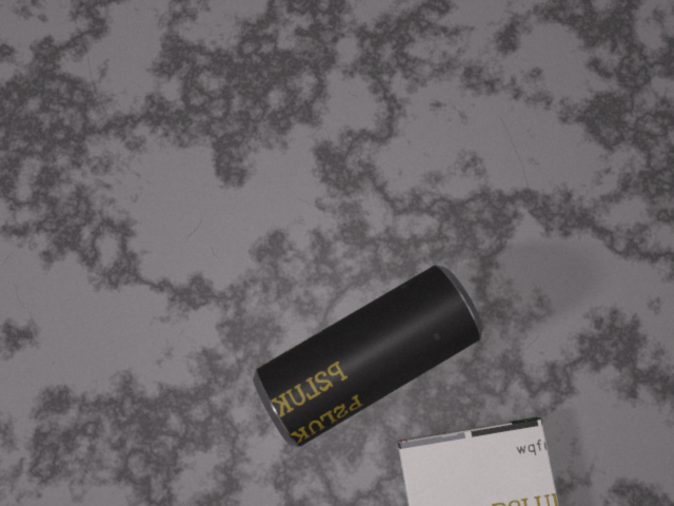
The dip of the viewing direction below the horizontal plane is 81°.
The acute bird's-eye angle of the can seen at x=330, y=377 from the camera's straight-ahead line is 61°.
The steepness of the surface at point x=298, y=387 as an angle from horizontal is 9°.
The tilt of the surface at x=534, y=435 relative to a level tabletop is 0°.
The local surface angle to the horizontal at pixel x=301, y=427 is 39°.
